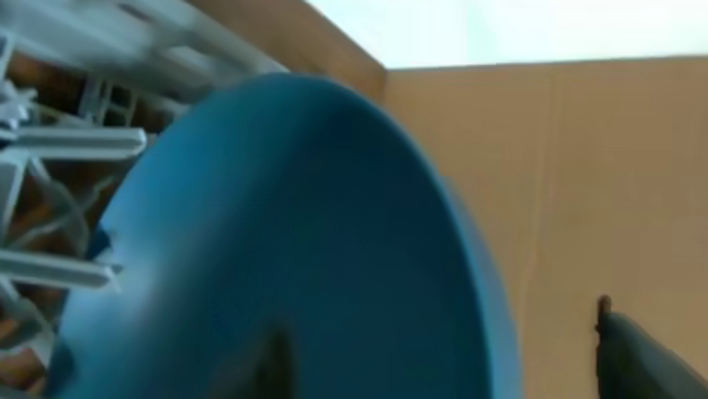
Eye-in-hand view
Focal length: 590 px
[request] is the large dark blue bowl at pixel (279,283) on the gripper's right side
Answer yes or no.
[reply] no
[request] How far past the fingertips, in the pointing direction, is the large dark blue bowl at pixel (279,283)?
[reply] 0.114 m
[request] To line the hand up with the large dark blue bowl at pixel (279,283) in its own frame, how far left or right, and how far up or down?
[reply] left by 0.061 m; down by 0.071 m
